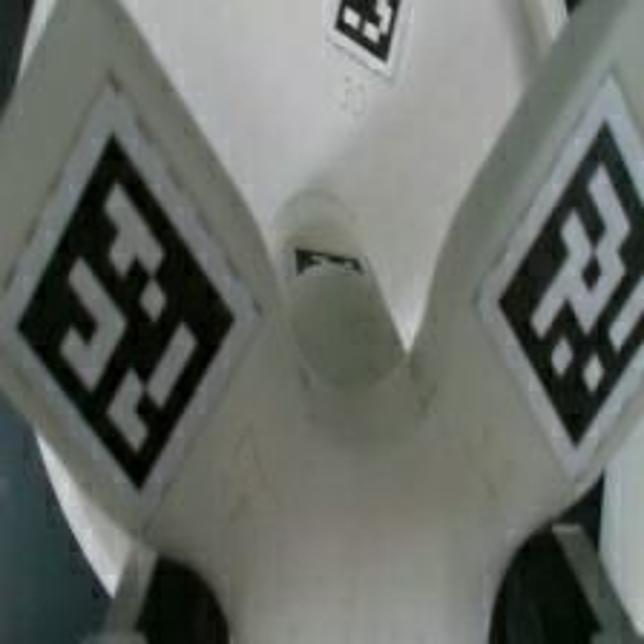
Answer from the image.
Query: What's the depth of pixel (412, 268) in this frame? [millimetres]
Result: Around 179 millimetres.
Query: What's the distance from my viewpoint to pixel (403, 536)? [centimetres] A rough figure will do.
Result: The camera is 7 centimetres from pixel (403, 536).
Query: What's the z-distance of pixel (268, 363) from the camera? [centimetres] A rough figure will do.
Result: 6 centimetres, roughly.
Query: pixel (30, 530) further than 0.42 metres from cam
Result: no
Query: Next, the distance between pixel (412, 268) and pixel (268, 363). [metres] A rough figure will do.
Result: Just about 0.12 metres.
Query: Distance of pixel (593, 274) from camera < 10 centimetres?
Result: yes
